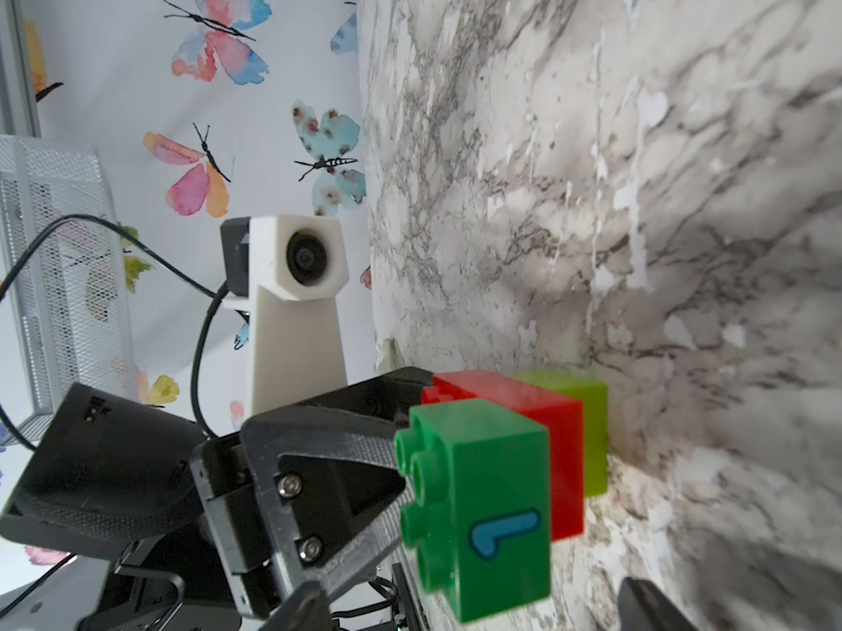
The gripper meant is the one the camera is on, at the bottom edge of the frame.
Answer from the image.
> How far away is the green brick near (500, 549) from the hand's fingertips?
2.8 centimetres.
